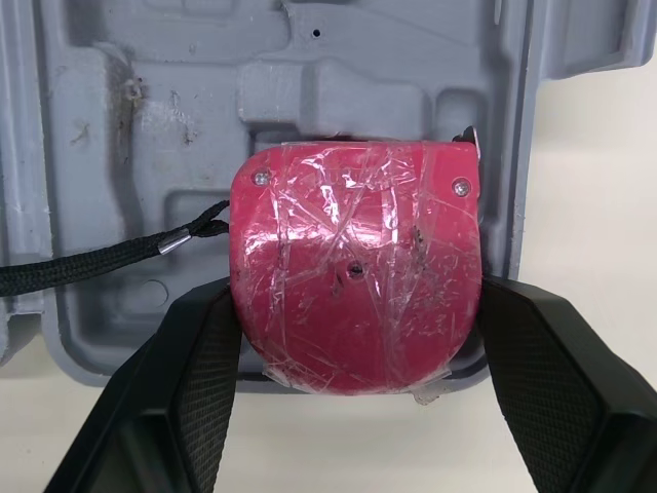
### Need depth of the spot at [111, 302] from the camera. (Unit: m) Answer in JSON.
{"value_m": 0.109}

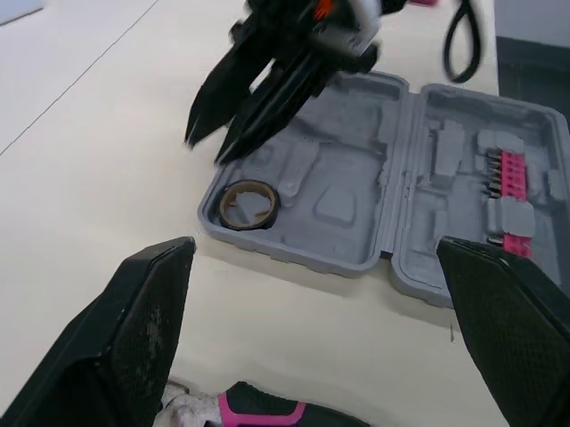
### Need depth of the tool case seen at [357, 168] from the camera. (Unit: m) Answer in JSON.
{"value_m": 0.265}

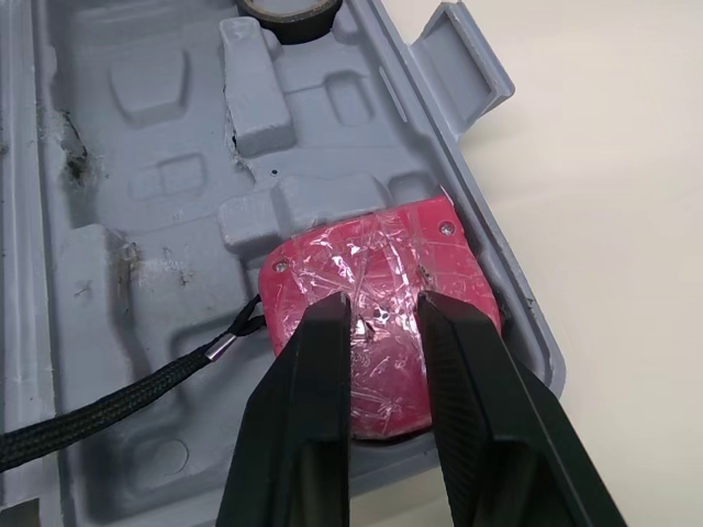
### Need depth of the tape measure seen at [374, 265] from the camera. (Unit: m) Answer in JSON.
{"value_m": 0.110}

